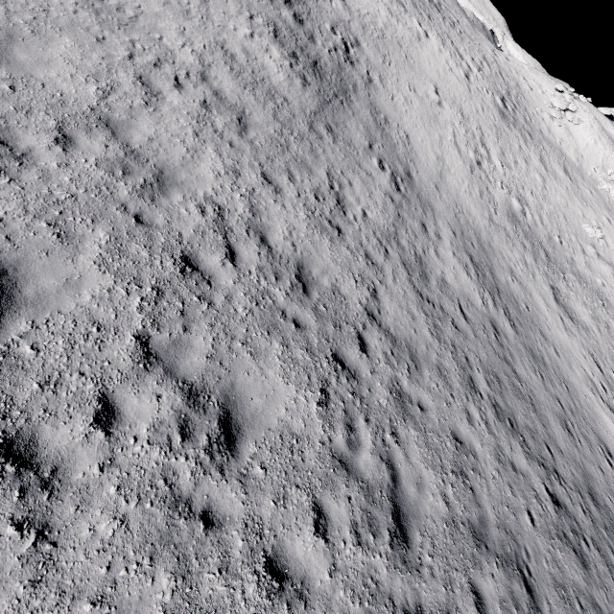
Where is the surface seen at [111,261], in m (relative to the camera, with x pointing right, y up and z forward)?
(-3.71, 0.87, 5.84)

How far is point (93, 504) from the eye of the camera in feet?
13.8

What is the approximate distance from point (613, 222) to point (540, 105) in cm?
1419

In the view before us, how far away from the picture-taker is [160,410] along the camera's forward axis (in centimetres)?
513

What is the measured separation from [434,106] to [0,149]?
2214 centimetres

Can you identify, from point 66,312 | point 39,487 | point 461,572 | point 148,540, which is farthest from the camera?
point 461,572

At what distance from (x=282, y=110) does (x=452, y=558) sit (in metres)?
14.0

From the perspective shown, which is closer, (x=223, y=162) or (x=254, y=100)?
(x=223, y=162)

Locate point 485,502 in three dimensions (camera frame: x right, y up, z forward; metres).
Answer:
(4.57, -4.99, 7.84)

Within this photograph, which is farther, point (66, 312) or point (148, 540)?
point (66, 312)

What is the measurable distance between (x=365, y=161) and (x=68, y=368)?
1232cm

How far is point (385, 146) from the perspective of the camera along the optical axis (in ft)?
47.2

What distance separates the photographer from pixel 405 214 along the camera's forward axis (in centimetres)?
1279

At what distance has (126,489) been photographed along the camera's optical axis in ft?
14.6

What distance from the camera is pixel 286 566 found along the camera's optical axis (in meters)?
4.98

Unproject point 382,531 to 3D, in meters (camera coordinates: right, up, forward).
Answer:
(1.49, -4.43, 6.07)

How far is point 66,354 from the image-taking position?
4.82 meters

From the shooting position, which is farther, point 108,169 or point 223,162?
point 223,162

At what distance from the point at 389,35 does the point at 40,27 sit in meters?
20.9

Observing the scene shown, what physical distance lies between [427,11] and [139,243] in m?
35.1

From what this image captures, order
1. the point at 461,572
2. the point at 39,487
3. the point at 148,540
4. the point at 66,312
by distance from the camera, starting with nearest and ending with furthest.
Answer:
1. the point at 39,487
2. the point at 148,540
3. the point at 66,312
4. the point at 461,572

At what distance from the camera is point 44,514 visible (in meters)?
3.93

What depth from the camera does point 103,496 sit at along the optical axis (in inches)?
169
